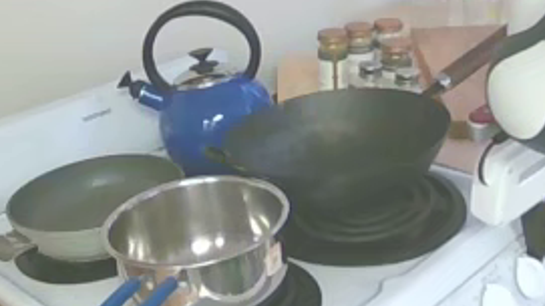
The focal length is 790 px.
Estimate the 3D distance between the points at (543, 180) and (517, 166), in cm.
5.7
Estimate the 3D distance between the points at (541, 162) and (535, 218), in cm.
8.4
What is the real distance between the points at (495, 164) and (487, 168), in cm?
0.9
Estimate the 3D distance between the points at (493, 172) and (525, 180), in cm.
4.2
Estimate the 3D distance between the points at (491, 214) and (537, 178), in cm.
6.2
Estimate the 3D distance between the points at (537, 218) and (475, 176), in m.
0.117
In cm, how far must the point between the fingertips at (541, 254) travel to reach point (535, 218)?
6.4
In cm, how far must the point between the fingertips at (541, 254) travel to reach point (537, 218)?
6.6
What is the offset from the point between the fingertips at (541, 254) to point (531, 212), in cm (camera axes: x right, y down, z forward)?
-2.5, -5.1, -4.1
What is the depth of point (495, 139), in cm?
72.3
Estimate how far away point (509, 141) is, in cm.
73.7
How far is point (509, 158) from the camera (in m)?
0.726
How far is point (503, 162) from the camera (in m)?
0.725
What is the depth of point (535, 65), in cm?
58.4
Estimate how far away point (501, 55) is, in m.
0.620
